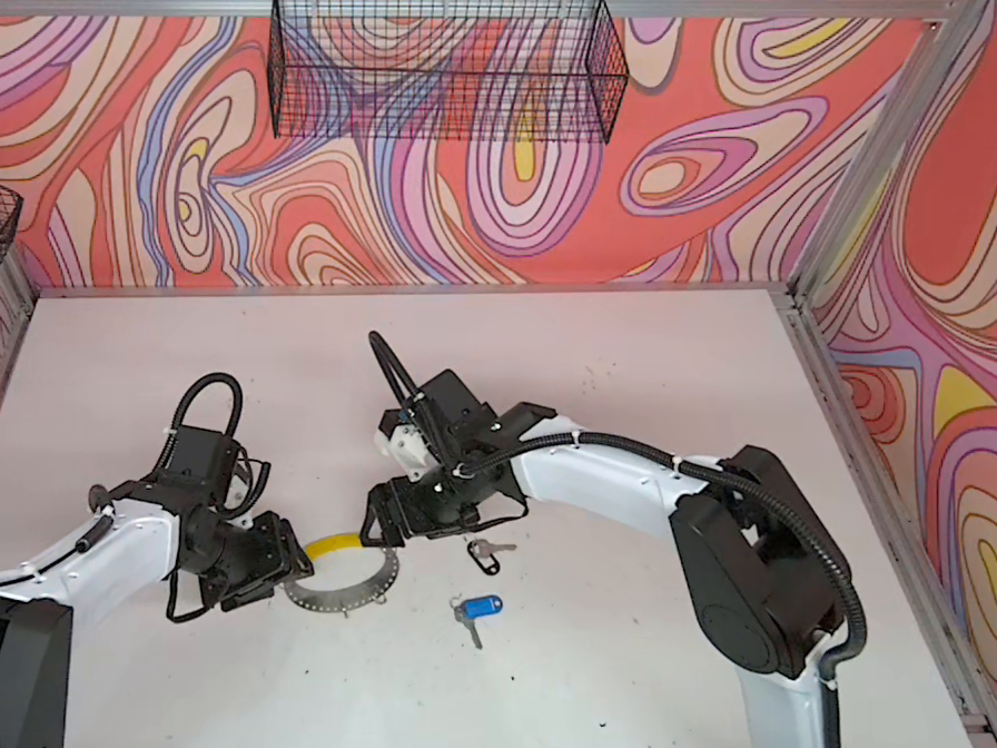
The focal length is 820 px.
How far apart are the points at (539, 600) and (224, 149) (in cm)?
70.5
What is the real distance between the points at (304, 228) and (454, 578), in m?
0.559
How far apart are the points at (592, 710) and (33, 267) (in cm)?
98.8
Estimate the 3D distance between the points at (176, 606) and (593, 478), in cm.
38.5
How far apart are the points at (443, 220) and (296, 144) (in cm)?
24.6
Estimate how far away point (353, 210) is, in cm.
118.8
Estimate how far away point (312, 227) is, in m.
1.204
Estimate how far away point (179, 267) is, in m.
1.246
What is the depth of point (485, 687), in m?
0.865
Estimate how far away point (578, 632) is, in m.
0.907
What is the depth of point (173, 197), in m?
1.158
